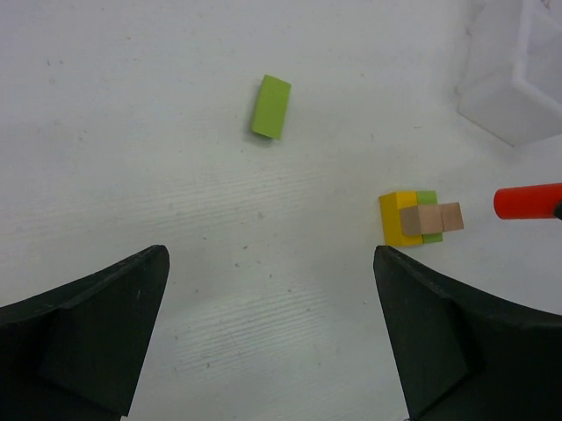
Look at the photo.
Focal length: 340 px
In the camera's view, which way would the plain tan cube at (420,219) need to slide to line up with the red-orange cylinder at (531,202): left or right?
right
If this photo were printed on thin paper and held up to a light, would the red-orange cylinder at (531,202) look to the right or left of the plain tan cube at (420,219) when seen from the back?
left
